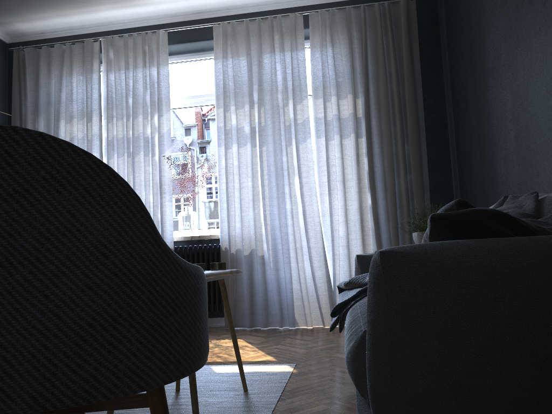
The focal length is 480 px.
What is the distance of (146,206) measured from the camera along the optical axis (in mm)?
4335

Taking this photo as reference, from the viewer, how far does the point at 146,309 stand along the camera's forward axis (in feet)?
2.85

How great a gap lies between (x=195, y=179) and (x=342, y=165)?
1.51 meters

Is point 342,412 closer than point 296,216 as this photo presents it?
Yes

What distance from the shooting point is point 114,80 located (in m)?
4.50

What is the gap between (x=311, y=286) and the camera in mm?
4076

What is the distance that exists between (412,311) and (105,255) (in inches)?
21.2

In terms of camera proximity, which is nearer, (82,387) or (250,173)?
(82,387)

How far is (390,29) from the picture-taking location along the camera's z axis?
4.14m

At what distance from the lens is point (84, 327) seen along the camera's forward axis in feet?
2.61

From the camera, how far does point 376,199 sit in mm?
4031

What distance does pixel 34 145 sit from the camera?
756 millimetres

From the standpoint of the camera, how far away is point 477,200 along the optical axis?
3.43 m

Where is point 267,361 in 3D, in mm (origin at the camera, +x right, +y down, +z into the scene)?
(-48, 843, 2734)

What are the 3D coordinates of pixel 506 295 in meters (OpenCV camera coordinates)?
(0.39, 0.13, 0.80)

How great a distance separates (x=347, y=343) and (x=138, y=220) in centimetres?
81

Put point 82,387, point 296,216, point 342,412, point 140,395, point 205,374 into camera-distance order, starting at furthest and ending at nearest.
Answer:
point 296,216
point 205,374
point 342,412
point 140,395
point 82,387

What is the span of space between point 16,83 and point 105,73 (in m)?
0.93

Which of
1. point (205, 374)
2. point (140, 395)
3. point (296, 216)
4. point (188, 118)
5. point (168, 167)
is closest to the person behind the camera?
point (140, 395)

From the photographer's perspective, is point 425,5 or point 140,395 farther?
point 425,5

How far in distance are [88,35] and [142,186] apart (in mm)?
1725

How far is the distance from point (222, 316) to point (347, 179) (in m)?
1.67

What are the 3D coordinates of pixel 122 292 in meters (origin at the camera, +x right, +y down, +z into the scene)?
(-0.27, 0.14, 0.84)
